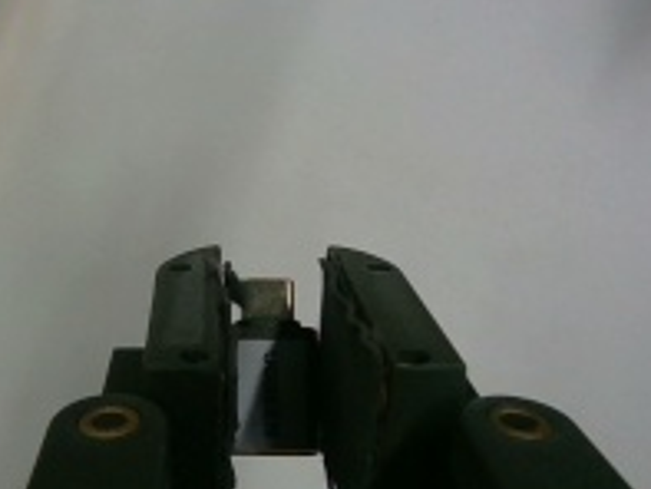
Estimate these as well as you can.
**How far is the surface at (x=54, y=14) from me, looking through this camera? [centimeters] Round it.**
29 centimeters

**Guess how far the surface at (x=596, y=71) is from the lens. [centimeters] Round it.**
29 centimeters

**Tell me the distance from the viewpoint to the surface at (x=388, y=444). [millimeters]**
77 millimeters

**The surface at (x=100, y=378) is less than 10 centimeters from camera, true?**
no

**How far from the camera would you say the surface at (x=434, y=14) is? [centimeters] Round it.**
30 centimeters

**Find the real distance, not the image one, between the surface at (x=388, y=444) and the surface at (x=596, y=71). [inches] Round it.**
10 inches

